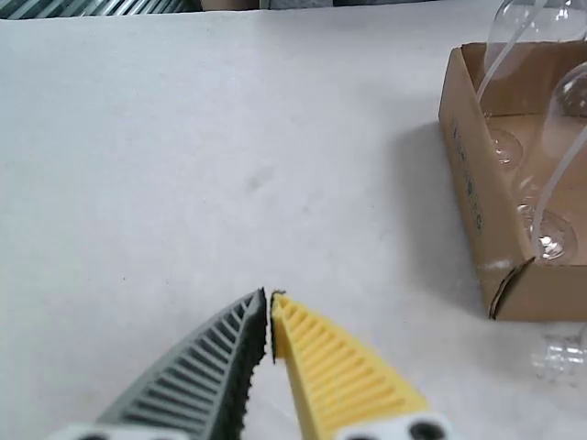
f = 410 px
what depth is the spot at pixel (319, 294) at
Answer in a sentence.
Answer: From where the picture was taken, the spot at pixel (319, 294) is about 262 mm away.
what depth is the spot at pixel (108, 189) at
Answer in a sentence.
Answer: From where the picture was taken, the spot at pixel (108, 189) is about 343 mm away.
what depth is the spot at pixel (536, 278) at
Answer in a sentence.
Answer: From where the picture was taken, the spot at pixel (536, 278) is about 203 mm away.
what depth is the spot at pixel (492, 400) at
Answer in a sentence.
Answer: From where the picture was taken, the spot at pixel (492, 400) is about 220 mm away.
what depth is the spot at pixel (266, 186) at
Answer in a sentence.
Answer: From where the picture was taken, the spot at pixel (266, 186) is about 327 mm away.
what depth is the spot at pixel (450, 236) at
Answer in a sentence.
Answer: From where the picture was taken, the spot at pixel (450, 236) is about 282 mm away.
